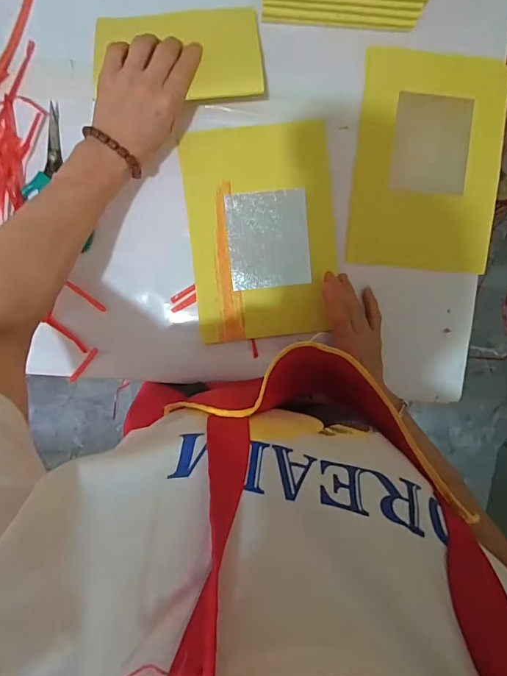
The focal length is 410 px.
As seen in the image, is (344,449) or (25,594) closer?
(25,594)

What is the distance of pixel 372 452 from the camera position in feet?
0.829

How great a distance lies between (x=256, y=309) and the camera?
0.462 meters

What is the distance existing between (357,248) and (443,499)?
29.2 cm

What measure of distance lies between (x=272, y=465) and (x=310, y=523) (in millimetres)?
34

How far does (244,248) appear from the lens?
17.93 inches

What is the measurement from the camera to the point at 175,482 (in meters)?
0.213

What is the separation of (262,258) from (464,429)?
1.336 meters

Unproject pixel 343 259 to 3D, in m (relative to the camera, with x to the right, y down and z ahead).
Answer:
(0.101, -0.089, 0.464)

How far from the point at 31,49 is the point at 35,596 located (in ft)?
1.656

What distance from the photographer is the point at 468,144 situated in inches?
17.90

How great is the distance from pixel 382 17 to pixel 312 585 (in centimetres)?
50.3

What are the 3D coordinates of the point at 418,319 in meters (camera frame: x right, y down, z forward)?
(0.192, -0.022, 0.485)

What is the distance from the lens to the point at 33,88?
0.425 m

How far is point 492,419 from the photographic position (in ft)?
4.915

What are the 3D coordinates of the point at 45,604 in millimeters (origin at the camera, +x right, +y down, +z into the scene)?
(-83, 105, 167)

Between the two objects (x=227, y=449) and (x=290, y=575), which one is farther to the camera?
(x=227, y=449)

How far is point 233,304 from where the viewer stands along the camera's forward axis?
45.9cm

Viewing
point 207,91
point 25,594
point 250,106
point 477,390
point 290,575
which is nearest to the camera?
point 25,594

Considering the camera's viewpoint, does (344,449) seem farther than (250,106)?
No

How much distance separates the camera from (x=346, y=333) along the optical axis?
42.3cm

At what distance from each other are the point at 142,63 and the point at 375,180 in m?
0.264

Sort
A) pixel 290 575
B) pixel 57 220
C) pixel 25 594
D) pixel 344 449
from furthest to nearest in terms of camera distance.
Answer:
pixel 57 220
pixel 344 449
pixel 290 575
pixel 25 594
